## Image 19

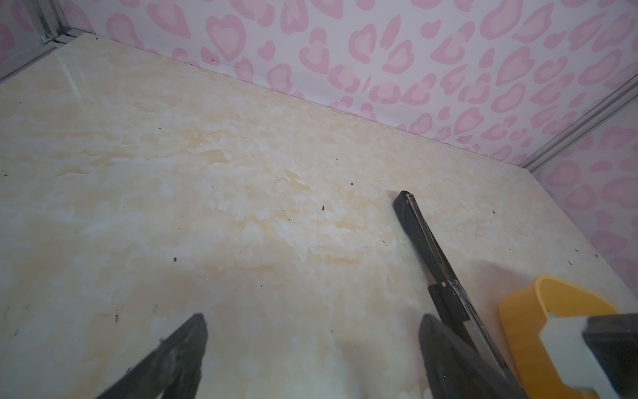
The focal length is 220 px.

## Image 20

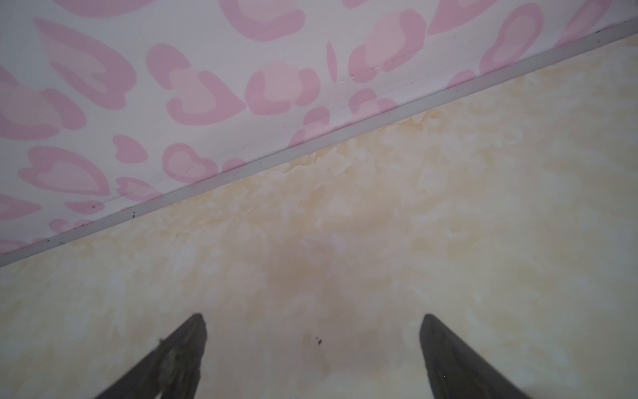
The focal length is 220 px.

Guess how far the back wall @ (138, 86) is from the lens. 0.194 metres
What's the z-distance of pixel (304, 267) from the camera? 0.187 metres
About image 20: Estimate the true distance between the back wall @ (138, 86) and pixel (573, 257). 0.349 metres
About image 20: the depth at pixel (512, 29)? 0.226 metres
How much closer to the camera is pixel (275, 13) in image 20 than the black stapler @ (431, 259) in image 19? 0.131 metres
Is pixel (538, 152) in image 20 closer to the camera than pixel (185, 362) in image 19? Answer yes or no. No
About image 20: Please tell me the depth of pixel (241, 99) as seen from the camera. 0.224 metres
